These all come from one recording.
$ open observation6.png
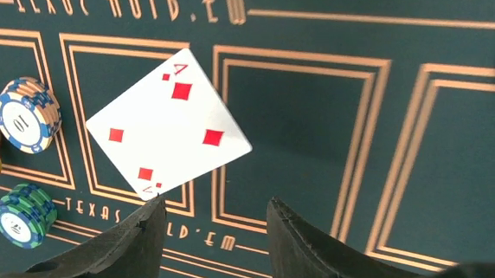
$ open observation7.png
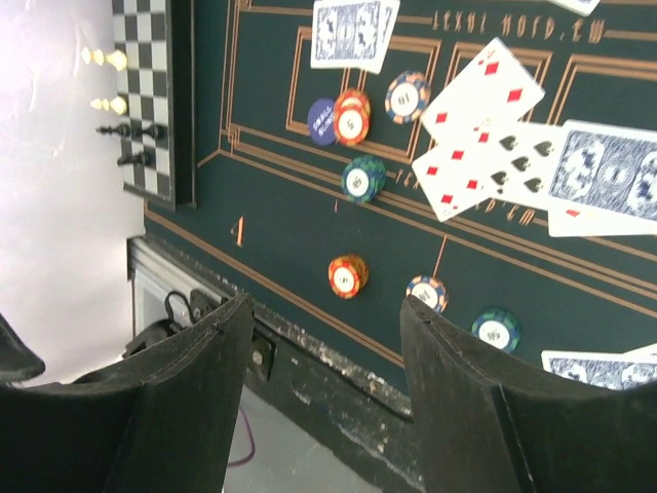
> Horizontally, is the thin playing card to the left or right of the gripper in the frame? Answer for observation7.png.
right
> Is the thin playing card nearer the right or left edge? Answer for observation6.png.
left
